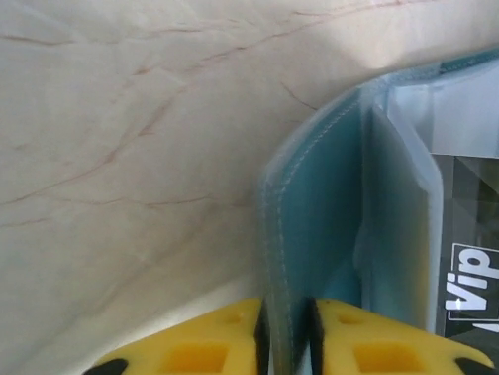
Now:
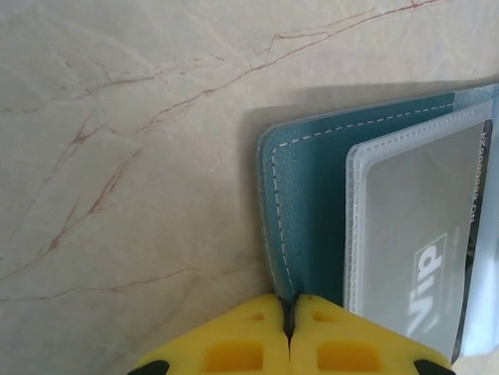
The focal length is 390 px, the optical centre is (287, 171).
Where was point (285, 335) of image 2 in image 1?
on the gripper
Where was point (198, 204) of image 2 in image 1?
[222, 142]
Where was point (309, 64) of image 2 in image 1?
[316, 38]
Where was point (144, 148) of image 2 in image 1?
[187, 87]
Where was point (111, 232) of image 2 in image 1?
[154, 154]
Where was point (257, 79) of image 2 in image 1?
[277, 44]
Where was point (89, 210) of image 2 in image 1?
[140, 133]
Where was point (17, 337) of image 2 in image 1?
[71, 234]
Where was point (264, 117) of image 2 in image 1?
[279, 76]
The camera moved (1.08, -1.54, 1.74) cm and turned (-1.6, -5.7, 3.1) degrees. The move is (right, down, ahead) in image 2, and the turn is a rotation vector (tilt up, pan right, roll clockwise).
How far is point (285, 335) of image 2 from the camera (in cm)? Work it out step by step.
In image 1: it moves with the camera, so can't triangulate
Depth by eye: about 7.0 cm
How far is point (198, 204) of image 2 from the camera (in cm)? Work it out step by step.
In image 1: (222, 142)
Lens distortion: small
Corrected for the turn = (222, 142) rotated by (1.6, 5.7, -3.1) degrees = (259, 134)
Shift in y = 134 - 204 = -70 px
Pixels from centre = 134 - 171 = -37 px
Depth = (focal length * move down - pixels from centre * move ahead) / shift = (390 * (-1.54) - (-37) * 1.74) / (-70) = (-600.6 - (-64.38)) / (-70) = -536.22 / (-70) = 7.7 cm
